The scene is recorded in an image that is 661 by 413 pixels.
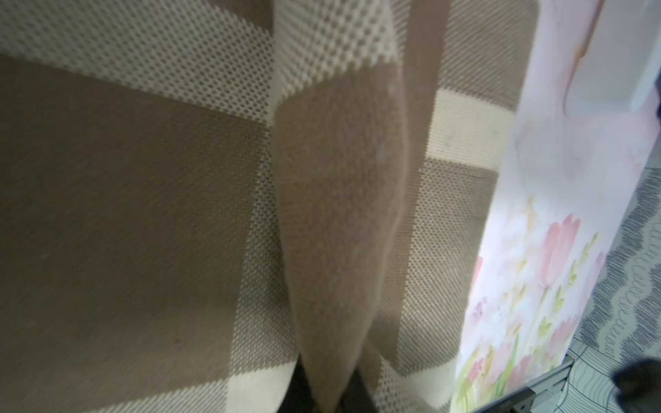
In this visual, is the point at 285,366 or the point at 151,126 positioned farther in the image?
the point at 285,366

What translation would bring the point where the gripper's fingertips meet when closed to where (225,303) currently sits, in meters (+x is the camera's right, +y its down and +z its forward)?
(-0.043, -0.010, 0.003)

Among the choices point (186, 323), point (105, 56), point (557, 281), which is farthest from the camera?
point (557, 281)

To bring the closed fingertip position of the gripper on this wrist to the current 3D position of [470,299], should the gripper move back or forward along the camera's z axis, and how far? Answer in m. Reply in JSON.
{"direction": "forward", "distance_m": 0.131}

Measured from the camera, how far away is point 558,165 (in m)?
0.247

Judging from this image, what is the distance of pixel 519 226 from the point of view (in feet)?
0.783

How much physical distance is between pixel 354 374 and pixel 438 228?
7.7cm

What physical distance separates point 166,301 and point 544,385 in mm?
637

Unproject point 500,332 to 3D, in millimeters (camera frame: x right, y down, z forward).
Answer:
(210, 148, 278)

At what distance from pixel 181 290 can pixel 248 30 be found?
0.296 feet

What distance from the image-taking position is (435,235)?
0.117 meters

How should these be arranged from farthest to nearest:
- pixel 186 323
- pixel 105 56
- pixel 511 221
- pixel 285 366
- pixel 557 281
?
pixel 557 281, pixel 511 221, pixel 285 366, pixel 186 323, pixel 105 56

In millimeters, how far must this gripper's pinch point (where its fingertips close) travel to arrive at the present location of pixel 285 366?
39

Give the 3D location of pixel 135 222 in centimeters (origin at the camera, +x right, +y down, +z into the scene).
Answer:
(-6.2, 0.6, 7.5)

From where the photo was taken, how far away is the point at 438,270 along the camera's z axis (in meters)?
0.122

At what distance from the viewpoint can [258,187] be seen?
3.47 inches

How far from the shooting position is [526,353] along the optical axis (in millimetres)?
340

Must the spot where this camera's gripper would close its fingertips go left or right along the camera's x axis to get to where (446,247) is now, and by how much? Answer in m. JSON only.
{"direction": "right", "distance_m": 0.063}

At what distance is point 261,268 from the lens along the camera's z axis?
100 mm

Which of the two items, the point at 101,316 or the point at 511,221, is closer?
the point at 101,316

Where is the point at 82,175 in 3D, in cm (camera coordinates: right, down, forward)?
(-7.1, -0.7, 6.7)

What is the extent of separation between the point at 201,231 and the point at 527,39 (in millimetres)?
168

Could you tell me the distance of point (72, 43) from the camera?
0.061m

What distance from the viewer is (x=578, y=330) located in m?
0.495

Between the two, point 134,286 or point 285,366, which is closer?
point 134,286

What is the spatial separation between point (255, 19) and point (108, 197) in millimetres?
70

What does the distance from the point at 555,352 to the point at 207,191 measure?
24.18 inches
